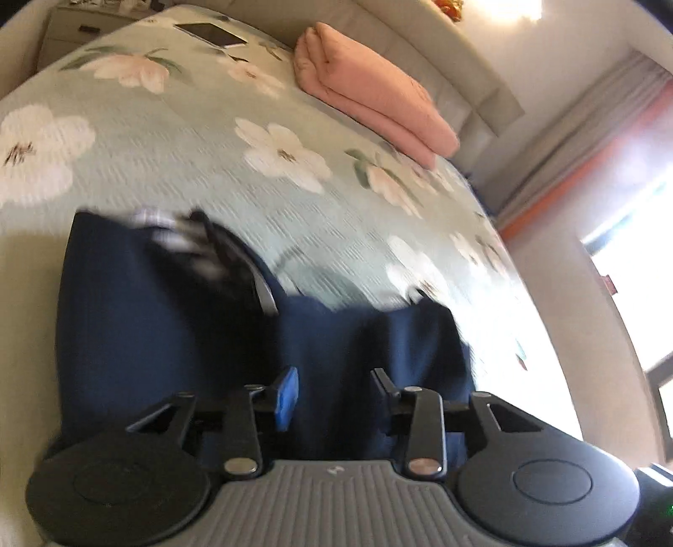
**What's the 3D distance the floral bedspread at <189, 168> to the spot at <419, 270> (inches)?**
~16.3 inches

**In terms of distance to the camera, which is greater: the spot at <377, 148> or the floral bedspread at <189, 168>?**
the spot at <377, 148>

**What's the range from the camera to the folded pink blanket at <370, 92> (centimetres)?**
~80.9 centimetres

